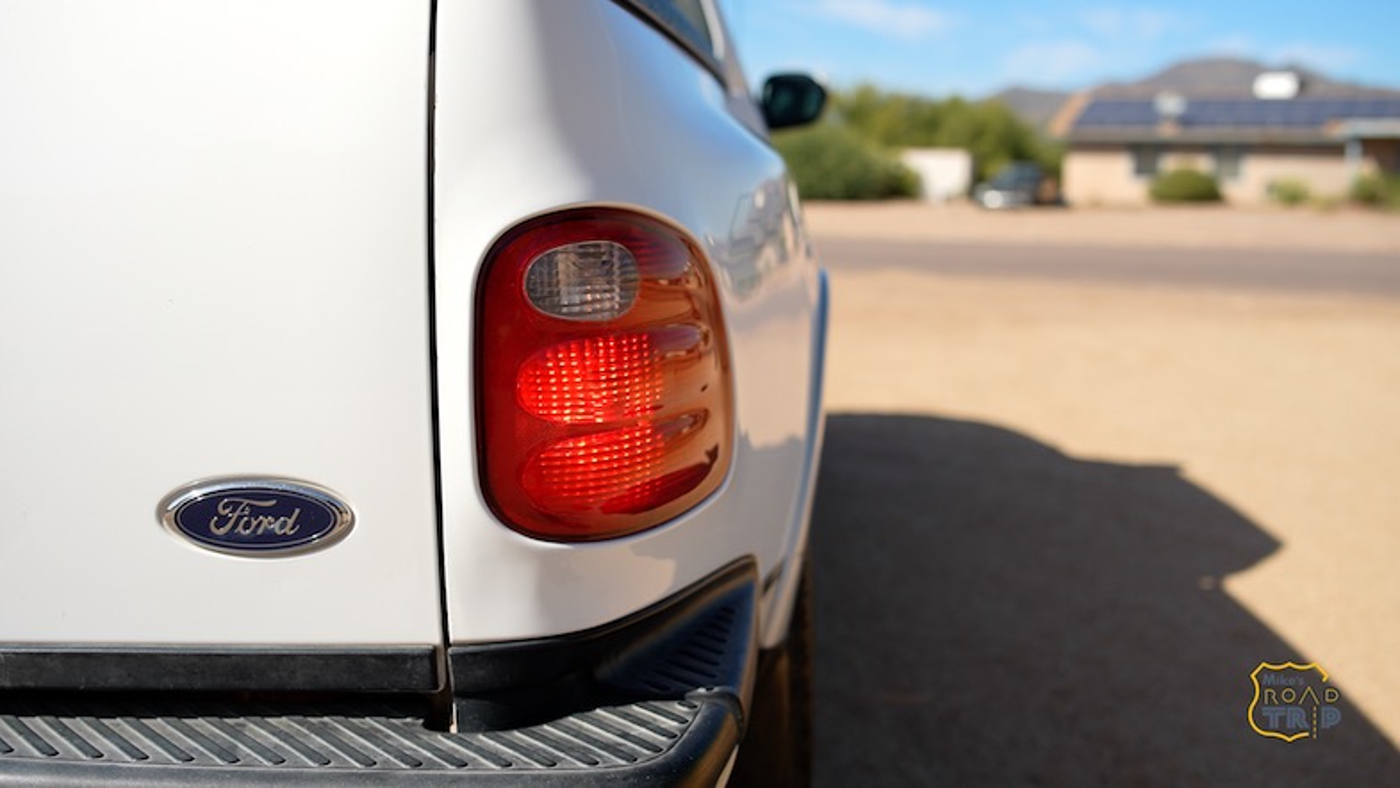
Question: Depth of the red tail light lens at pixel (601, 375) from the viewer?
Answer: 1.70 m

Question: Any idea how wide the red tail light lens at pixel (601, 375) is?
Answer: 0.23 m

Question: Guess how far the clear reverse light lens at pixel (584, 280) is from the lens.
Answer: 1.68 m

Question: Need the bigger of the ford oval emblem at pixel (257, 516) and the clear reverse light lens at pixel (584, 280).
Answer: the ford oval emblem

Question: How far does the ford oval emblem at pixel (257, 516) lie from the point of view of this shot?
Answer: 1.65 m

